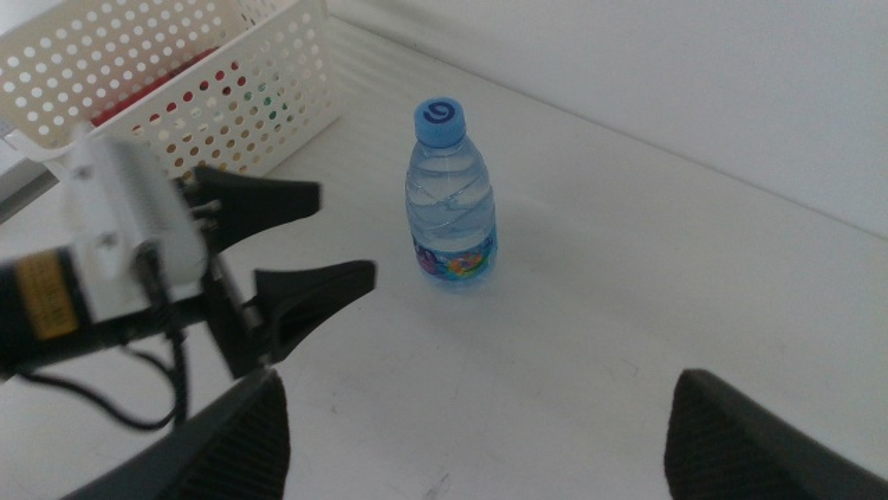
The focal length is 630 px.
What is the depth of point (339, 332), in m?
0.49
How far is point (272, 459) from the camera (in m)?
0.11
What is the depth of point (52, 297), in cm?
28.1
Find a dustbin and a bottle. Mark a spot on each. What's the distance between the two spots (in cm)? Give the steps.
Dustbin: at (210, 97), depth ≈ 49.6 cm
Bottle: at (451, 202), depth ≈ 41.7 cm
Offset across the image ≈ 20.8 cm
Depth offset = 49.6 - 41.7 = 7.9 cm
Distance = √(offset across the image² + depth offset²) = √(20.8² + 7.9²) = 22.2 cm
